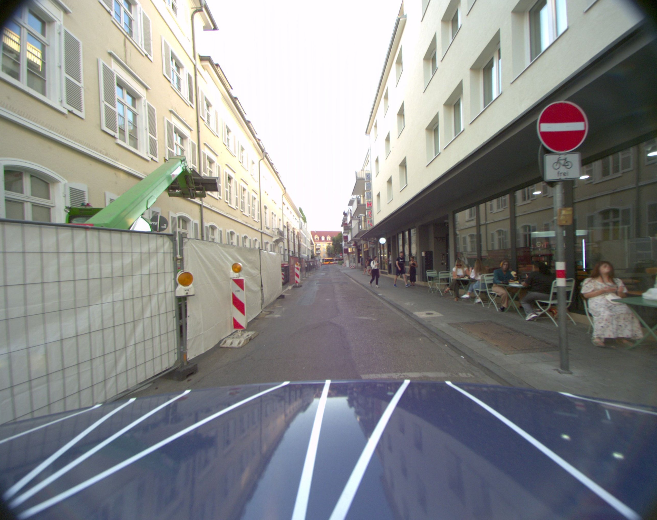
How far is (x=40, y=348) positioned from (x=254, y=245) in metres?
20.2

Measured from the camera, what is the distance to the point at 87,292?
230cm

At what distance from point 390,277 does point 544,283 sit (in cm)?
1358

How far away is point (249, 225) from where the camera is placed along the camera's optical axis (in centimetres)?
2053

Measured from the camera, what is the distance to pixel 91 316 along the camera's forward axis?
2369mm

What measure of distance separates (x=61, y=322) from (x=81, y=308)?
18 cm

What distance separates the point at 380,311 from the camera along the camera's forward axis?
742 centimetres

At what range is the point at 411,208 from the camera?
9.20 metres

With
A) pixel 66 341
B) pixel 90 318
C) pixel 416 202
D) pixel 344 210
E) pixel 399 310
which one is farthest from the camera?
pixel 344 210

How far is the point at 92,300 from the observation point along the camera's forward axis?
7.70 feet

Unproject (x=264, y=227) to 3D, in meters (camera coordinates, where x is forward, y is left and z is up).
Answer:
(25.45, 7.00, 3.53)

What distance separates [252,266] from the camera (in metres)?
6.11

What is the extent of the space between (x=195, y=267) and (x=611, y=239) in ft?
47.2

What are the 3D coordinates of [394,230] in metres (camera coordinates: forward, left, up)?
(16.57, -4.64, 2.04)

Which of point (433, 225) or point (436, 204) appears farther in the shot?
point (433, 225)

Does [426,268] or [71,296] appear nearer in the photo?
[71,296]

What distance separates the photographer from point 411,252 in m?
13.5

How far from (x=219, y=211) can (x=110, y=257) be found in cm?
1364

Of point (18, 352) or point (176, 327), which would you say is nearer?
point (18, 352)

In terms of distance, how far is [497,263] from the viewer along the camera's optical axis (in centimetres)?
879

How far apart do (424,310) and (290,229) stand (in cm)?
3976

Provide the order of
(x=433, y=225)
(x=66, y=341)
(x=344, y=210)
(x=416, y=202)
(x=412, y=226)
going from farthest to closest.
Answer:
1. (x=344, y=210)
2. (x=412, y=226)
3. (x=433, y=225)
4. (x=416, y=202)
5. (x=66, y=341)

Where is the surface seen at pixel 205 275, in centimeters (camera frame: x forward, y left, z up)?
(389, 206, -26)
